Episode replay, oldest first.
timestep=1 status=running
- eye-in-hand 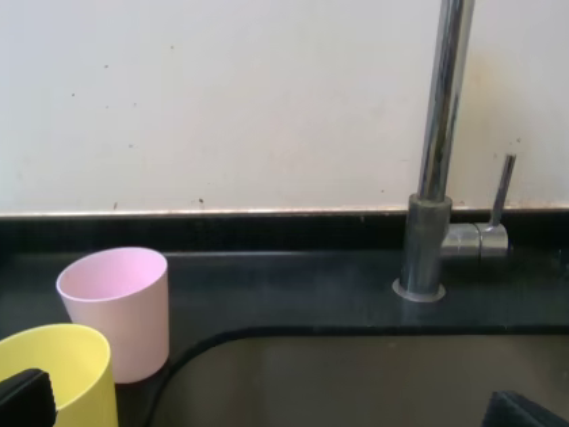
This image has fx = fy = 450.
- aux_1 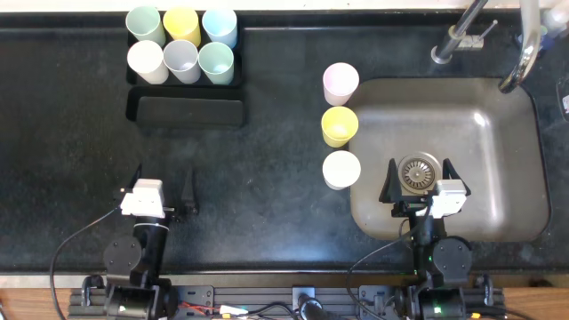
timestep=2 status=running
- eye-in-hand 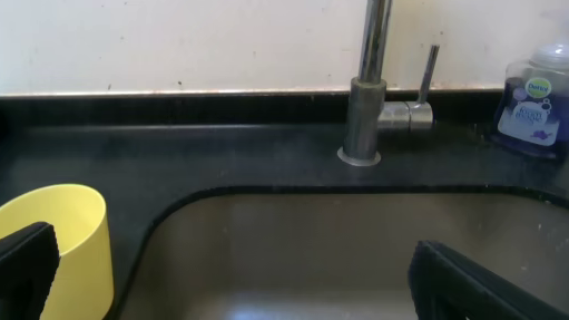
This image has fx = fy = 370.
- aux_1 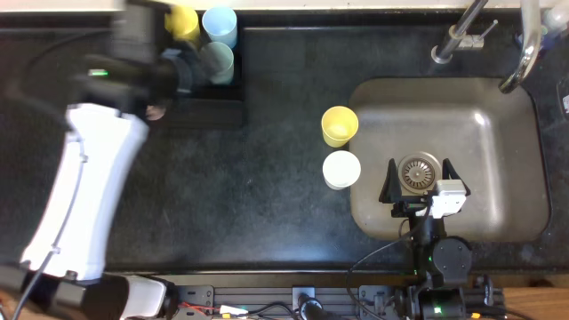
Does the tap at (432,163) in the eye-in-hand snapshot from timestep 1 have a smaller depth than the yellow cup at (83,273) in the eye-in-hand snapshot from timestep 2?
no
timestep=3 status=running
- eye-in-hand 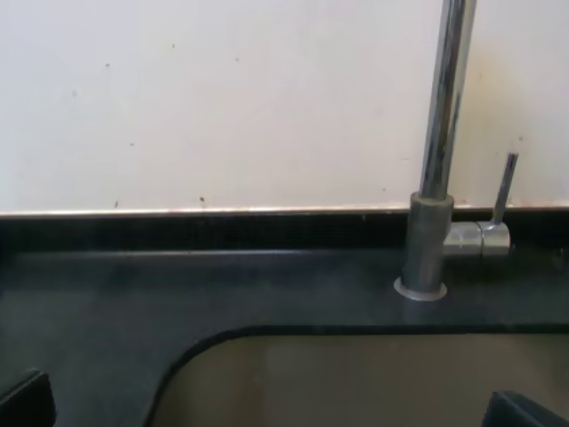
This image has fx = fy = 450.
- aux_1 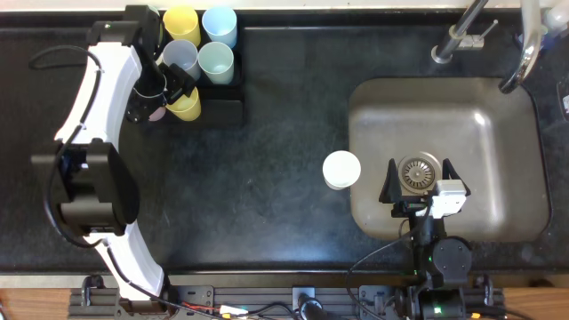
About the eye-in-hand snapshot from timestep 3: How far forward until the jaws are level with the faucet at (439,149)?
30.3 centimetres
